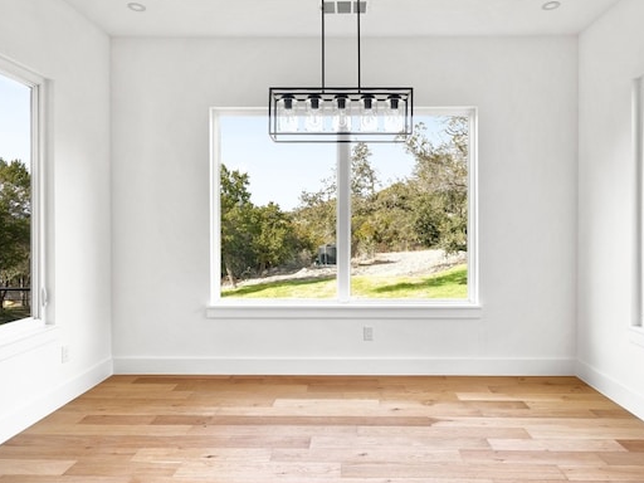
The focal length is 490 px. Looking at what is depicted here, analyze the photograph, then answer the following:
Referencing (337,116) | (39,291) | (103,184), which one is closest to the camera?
(337,116)

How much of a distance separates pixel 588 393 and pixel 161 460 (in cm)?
286

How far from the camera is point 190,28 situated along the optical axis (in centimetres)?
375

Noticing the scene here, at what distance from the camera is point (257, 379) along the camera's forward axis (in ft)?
12.8

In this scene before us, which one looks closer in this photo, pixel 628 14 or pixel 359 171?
pixel 628 14

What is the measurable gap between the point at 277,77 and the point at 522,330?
111 inches

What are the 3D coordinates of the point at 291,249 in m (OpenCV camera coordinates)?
(-0.25, 0.07, 4.11)

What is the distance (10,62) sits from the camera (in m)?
2.94

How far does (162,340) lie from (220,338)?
46cm

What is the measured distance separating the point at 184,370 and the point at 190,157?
171cm

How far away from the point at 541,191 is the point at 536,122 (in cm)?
55

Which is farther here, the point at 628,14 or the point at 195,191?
the point at 195,191

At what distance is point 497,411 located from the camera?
3.15 meters

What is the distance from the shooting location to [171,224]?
4.01 m

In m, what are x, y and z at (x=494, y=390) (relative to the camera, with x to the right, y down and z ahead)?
(1.26, 1.08, 3.54)

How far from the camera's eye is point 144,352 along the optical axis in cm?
406

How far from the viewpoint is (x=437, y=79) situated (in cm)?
385

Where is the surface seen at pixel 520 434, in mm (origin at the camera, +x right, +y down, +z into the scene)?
(1145, 1114, 2807)

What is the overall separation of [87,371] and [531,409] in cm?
314

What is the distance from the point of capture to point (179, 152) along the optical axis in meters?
3.98

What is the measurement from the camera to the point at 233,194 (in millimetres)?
4115

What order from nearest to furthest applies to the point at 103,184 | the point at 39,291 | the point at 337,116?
the point at 337,116 < the point at 39,291 < the point at 103,184
